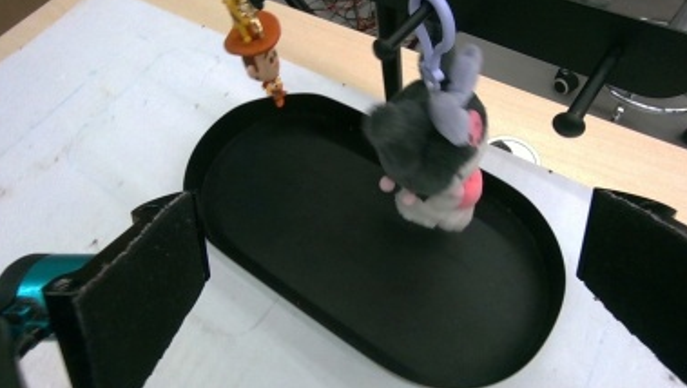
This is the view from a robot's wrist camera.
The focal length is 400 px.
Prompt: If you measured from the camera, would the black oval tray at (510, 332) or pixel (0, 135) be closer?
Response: the black oval tray at (510, 332)

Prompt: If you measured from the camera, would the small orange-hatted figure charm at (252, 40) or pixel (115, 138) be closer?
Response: the small orange-hatted figure charm at (252, 40)

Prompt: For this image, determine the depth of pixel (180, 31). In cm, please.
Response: 45.5 cm

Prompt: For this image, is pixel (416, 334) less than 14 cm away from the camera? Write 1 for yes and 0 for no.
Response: 0

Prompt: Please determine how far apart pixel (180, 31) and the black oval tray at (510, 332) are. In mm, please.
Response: 455 mm

